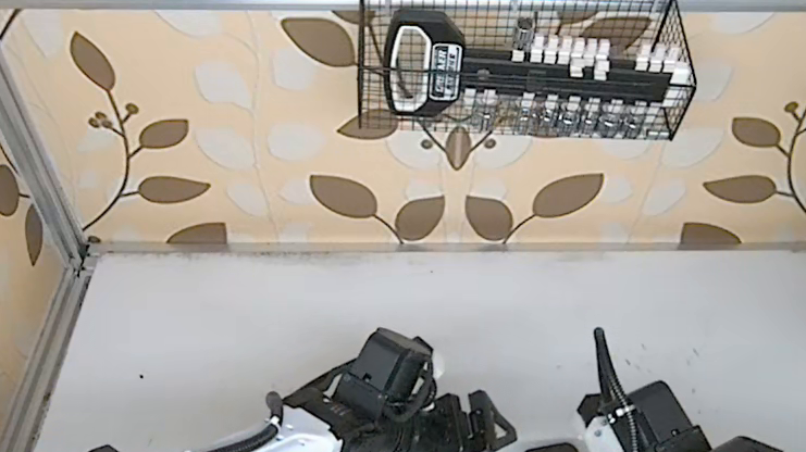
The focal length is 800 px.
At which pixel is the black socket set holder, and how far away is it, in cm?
(553, 78), 83.8 cm
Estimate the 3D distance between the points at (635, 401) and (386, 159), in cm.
57.6
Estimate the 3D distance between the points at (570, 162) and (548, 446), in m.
0.431
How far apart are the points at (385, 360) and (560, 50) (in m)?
0.381
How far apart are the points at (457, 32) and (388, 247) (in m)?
0.474
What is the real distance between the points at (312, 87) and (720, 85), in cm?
53.3
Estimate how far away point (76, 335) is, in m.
1.135
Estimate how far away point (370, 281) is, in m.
1.218
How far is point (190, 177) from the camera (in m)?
1.163
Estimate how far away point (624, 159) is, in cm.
113.5
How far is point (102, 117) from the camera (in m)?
1.091
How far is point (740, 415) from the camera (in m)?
1.034
